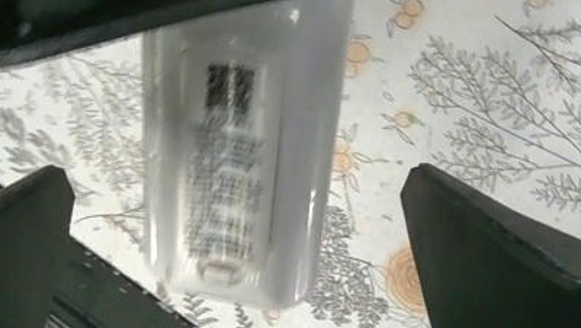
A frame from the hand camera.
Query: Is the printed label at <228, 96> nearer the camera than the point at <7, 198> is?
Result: no
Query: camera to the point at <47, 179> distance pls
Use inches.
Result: 5.2 inches
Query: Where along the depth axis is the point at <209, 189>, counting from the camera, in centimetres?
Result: 15.3 centimetres
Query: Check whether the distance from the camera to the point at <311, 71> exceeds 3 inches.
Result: yes
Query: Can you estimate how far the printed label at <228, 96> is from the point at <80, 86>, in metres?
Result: 0.267 metres
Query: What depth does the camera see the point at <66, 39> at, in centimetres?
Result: 12.1 centimetres
